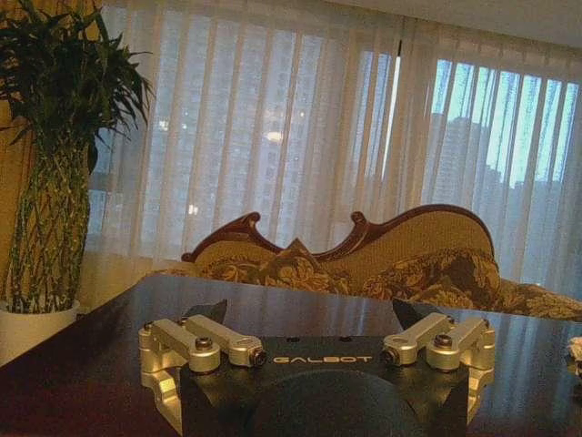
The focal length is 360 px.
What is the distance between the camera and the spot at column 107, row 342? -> 36.3 centimeters.
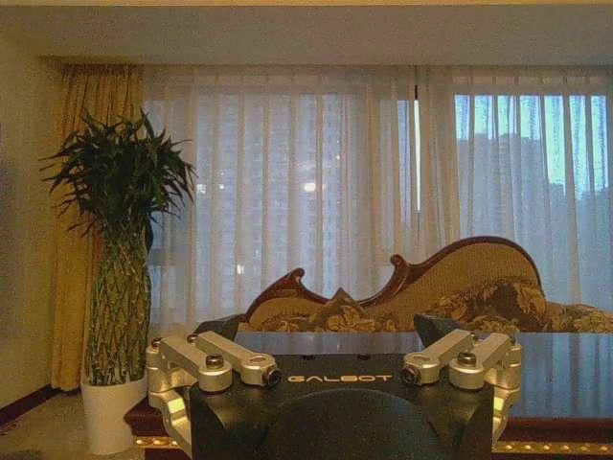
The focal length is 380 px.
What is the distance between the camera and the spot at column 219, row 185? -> 270.6 centimeters.
